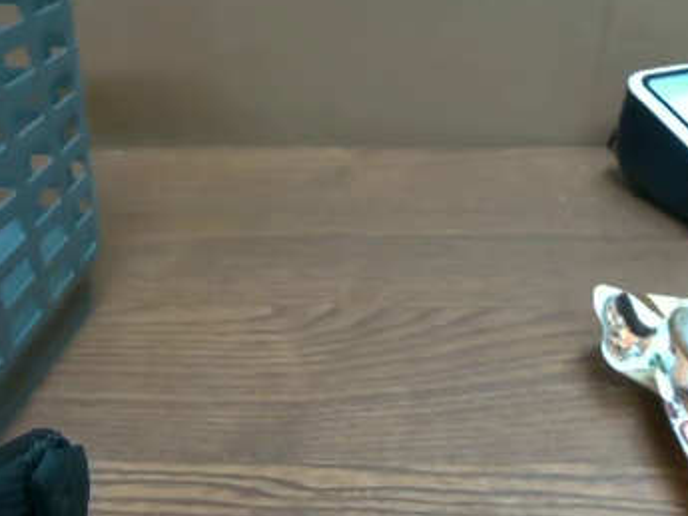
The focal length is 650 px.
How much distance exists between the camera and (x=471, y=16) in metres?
0.556

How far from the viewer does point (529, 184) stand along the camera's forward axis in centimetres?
54.0

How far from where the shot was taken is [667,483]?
0.283m

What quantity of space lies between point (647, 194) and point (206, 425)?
0.384 m

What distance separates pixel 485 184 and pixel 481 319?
188 mm

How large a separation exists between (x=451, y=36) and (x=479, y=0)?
0.127 ft

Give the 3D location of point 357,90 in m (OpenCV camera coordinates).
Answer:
(0.014, -0.158, 0.605)

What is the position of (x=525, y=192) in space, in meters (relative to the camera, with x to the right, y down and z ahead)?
(0.151, -0.055, 0.530)

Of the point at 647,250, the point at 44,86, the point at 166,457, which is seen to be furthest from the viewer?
the point at 647,250

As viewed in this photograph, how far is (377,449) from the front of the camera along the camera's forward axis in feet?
1.022

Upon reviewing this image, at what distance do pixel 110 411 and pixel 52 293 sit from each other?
7.6 cm

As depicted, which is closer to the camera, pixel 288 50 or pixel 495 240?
pixel 495 240

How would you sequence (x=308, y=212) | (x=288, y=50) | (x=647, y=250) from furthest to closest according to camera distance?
(x=288, y=50), (x=308, y=212), (x=647, y=250)

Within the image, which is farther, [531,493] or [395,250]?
[395,250]

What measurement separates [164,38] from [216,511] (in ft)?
1.491

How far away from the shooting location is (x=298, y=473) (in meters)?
0.302

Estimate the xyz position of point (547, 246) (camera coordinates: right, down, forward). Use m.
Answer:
(0.147, -0.009, 0.457)

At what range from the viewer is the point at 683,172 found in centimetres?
45.2

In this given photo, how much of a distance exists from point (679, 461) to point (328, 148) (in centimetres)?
42.6

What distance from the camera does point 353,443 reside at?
1.033ft

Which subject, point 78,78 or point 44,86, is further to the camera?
point 78,78

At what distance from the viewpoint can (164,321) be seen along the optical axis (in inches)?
15.97

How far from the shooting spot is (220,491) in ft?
0.974
